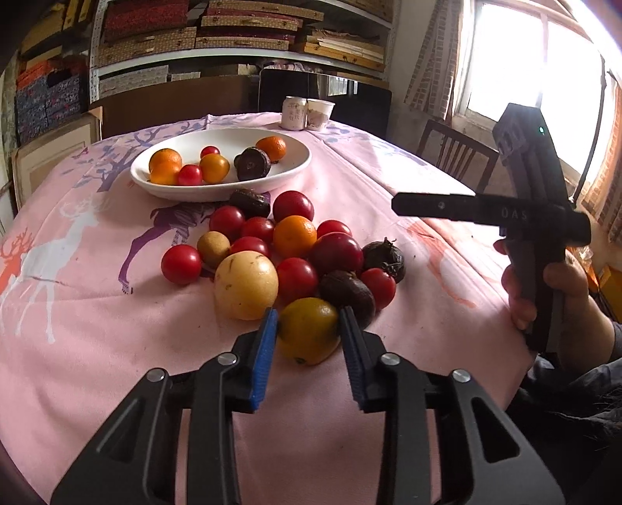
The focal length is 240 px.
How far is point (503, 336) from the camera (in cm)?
14.3
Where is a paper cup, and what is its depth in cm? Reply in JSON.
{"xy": [318, 109], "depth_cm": 53.8}
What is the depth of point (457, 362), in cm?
13.0
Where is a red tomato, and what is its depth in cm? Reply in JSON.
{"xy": [180, 265], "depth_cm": 15.0}
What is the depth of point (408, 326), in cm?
15.6
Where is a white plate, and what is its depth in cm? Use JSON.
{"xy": [232, 141], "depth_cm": 38.0}
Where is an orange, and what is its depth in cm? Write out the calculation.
Location: (294, 237)
Endpoints: (273, 236), (316, 236)
Apparent size = 316 - 273 = 43 px
True size: about 3.3 cm
Distance = focal length * true size / apparent size = 240 * 3.3 / 43 = 18.4 cm
